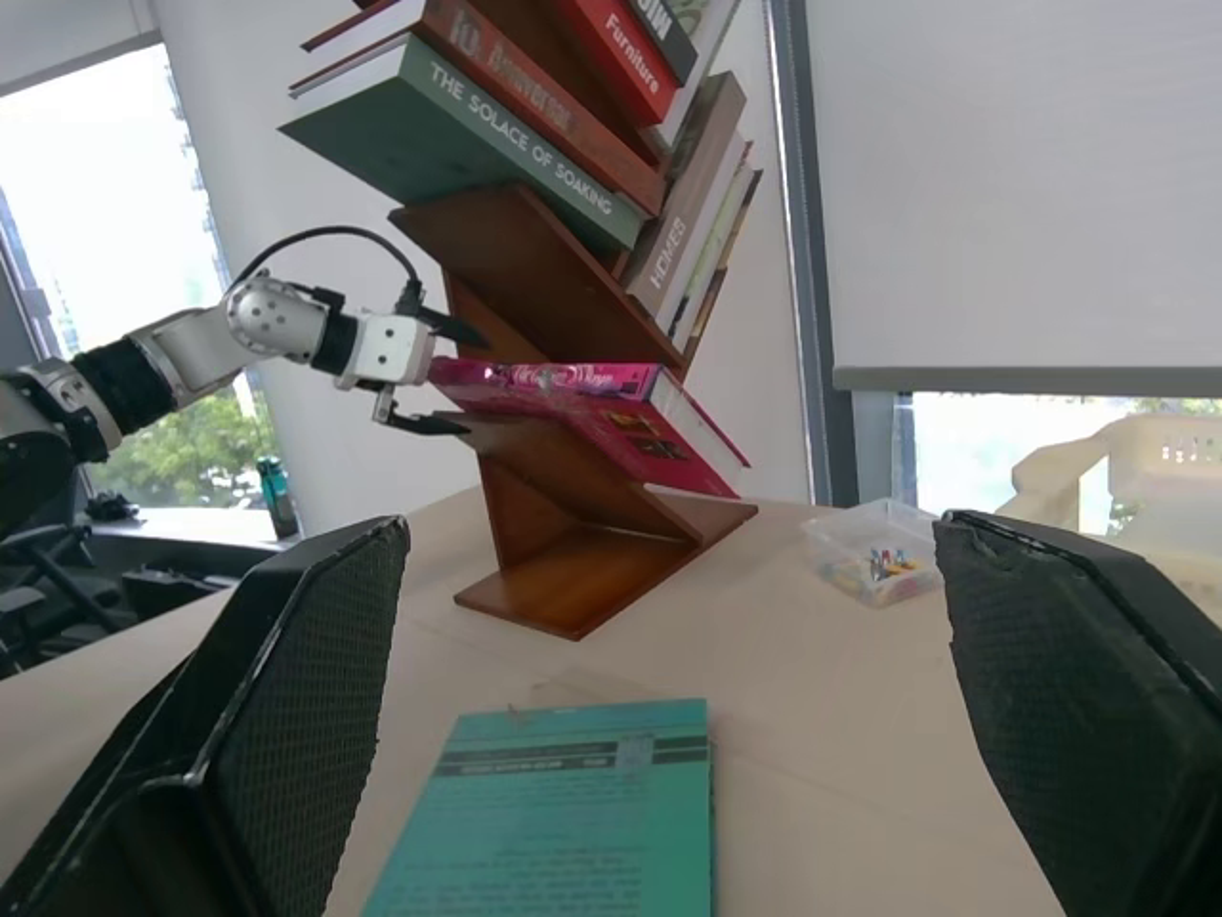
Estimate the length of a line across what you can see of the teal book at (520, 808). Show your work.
True size ≈ 16.3 cm
Endpoints: (415, 808), (713, 808)
Apparent size = 713 - 415 = 298 px
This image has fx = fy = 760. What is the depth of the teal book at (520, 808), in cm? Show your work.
Depth = focal length × true size / apparent size = 760 × 16.3 / 298 = 41.6 cm
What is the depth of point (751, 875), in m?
0.366
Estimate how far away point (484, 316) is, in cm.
69.4
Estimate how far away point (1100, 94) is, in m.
0.706
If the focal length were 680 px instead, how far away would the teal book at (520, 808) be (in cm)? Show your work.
Depth = focal length × true size / apparent size = 680 × 16.3 / 298 = 37.2 cm
